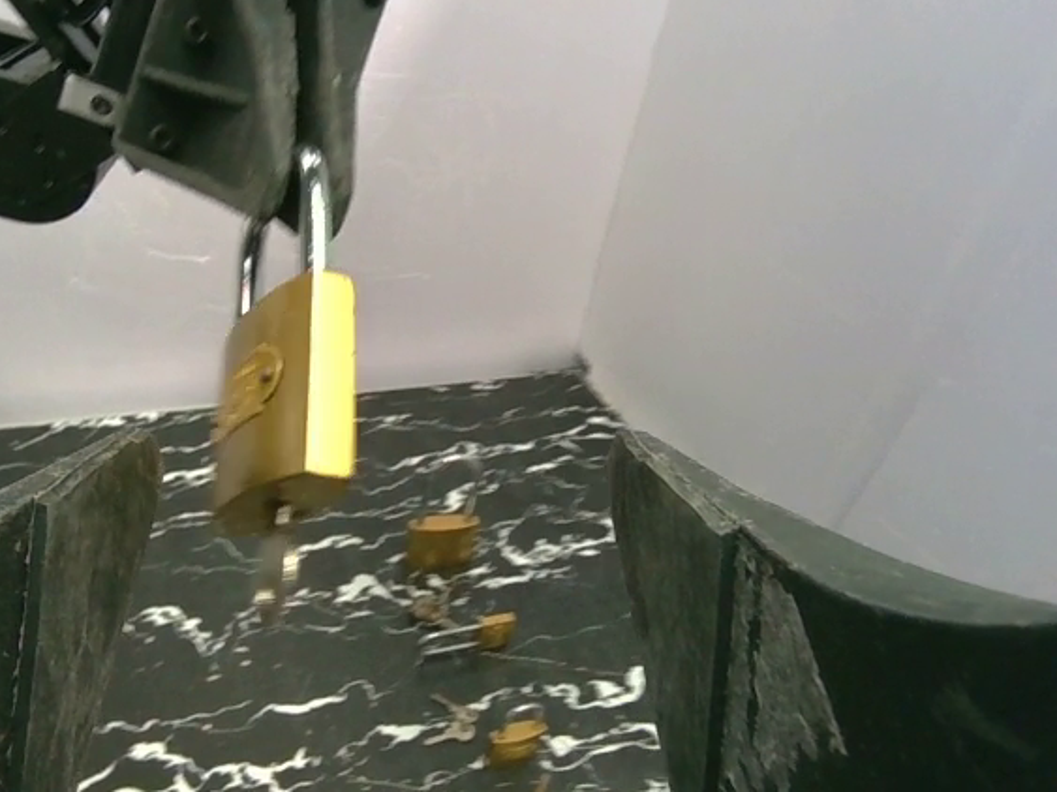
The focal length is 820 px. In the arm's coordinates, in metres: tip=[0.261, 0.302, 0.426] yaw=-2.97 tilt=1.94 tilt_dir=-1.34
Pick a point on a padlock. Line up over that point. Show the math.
Padlock: at (284, 395)
Spot straight below the gripper: below the image
Gap right in the image: about -0.018 m
Gap up in the image: about -0.002 m
Image right, in the arm's axes = (cos(yaw), sin(yaw)) = (cos(-2.97), sin(-2.97)) = (-0.985, -0.171)
Image up, in the arm's axes = (-sin(yaw), cos(yaw)) = (0.171, -0.985)
Move = gap right * image right + gap up * image up = -0.018 * (-0.985, -0.171) + (-0.002) * (0.171, -0.985) = (0.017, 0.005) m
Goal = tip + move = (0.261, 0.302) + (0.017, 0.005) = (0.278, 0.307) m
Length of the move = sqrt(0.017^2 + 0.005^2) = 0.018 m
Lined up already (within 0.02 m)? 0.018 < 0.02, so yes
